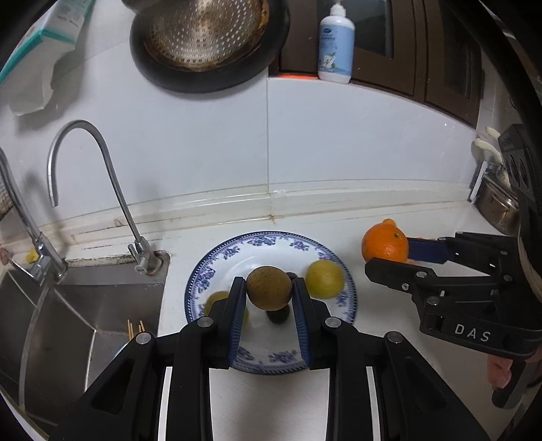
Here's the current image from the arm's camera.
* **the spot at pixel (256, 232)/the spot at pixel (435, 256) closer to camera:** the spot at pixel (435, 256)
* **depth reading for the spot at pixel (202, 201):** 35.7 cm
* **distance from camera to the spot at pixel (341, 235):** 35.2 cm
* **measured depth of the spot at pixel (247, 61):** 20.5 cm
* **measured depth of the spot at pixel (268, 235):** 33.4 cm
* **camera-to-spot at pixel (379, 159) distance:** 36.5 cm
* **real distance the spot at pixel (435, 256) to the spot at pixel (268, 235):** 24.7 cm
